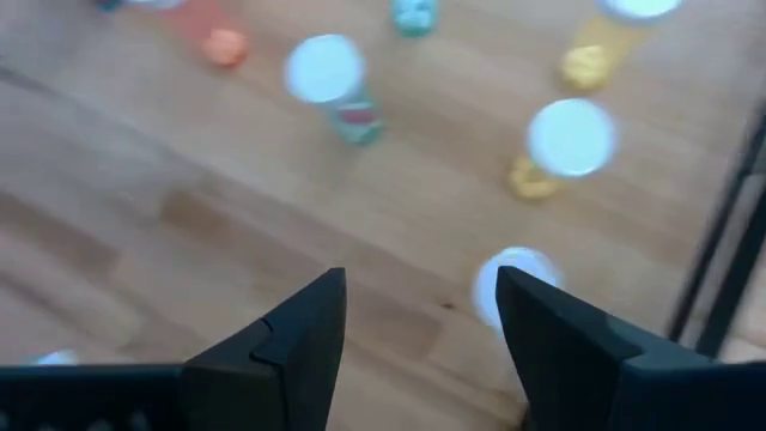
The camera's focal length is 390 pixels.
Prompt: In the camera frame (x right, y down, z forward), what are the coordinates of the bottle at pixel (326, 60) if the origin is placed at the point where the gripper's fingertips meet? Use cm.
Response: -3.4, -7.6, 3.3

